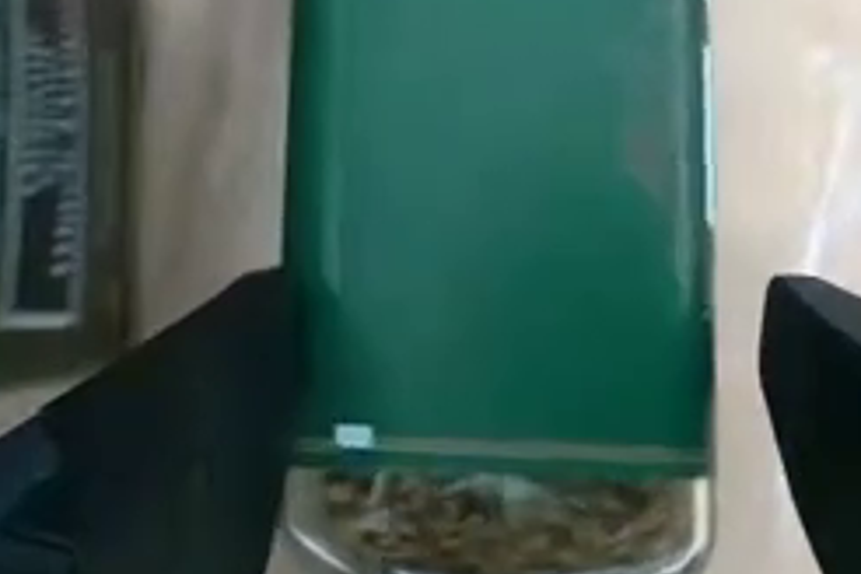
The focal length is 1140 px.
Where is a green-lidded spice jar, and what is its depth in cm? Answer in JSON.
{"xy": [502, 509], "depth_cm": 10.4}
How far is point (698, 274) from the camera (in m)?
0.106
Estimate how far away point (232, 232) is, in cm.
15.1
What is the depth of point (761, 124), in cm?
15.0
